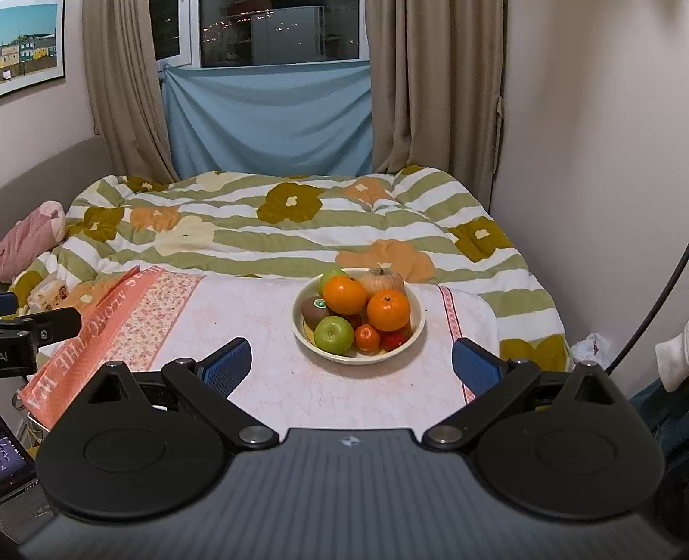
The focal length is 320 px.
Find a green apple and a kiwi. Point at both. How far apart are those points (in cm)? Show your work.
Green apple: at (333, 335), depth ≈ 40.6 cm
Kiwi: at (314, 309), depth ≈ 45.6 cm
Offset across the image ≈ 4.0 cm
Depth offset = 45.6 - 40.6 = 5.0 cm
Straight-line distance = √(offset across the image² + depth offset²) = √(4.0² + 5.0²) = 6.4 cm
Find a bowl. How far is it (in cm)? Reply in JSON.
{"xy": [355, 358], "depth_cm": 39.3}
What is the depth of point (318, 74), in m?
1.406
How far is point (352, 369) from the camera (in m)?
0.420
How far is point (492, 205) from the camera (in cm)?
152.9
